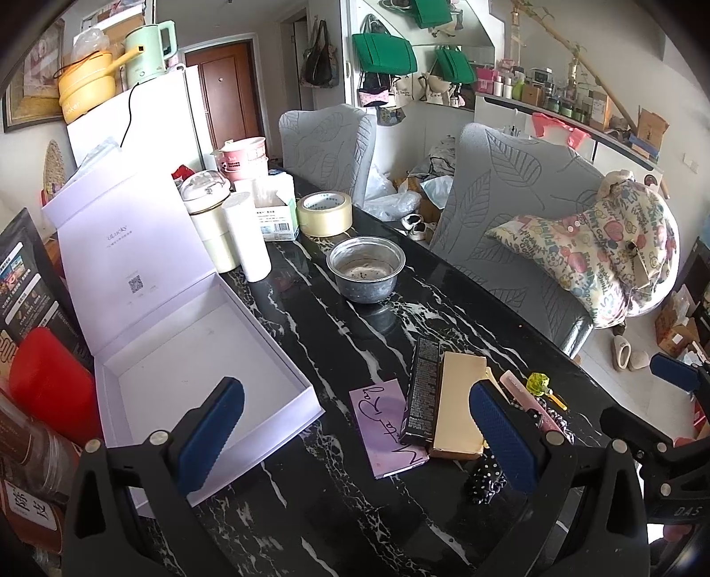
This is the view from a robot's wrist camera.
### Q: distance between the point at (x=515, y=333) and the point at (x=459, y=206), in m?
Around 0.330 m, point to point.

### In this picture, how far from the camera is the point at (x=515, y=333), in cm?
The point at (x=515, y=333) sits about 31.2 cm away.

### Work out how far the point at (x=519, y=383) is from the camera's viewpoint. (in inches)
About 9.0 in.

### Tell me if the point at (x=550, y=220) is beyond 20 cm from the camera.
yes

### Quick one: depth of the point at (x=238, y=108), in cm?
Depth: 275.6 cm.

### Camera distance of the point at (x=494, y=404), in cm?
Roughly 8.6 cm.

